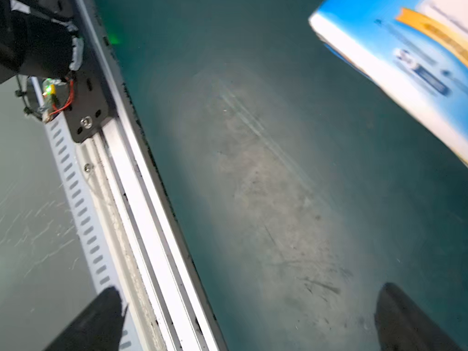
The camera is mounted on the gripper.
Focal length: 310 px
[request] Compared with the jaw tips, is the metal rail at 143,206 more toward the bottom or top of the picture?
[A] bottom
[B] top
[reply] B
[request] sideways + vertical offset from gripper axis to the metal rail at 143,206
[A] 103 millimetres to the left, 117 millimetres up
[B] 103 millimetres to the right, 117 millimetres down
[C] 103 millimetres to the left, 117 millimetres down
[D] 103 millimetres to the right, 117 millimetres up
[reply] C
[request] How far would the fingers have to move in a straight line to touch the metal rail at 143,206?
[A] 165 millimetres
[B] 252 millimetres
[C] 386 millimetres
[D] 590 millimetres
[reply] B
